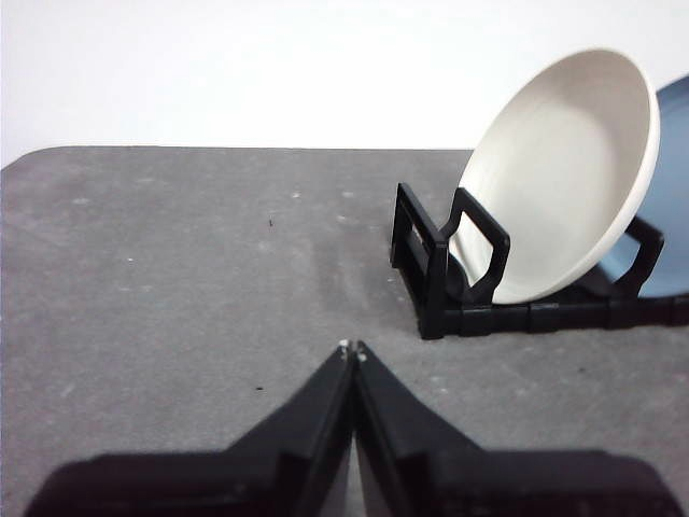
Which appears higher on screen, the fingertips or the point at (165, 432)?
the fingertips
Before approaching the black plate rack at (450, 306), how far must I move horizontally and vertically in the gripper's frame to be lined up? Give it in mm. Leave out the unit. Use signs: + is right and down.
+73, +88
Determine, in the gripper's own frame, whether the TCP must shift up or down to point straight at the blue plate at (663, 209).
down
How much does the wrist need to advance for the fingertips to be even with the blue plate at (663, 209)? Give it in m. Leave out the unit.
0.288
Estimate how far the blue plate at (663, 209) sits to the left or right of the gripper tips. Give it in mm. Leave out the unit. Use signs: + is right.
+262
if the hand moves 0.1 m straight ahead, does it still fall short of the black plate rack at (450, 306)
yes
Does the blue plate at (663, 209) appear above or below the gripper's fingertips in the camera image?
above
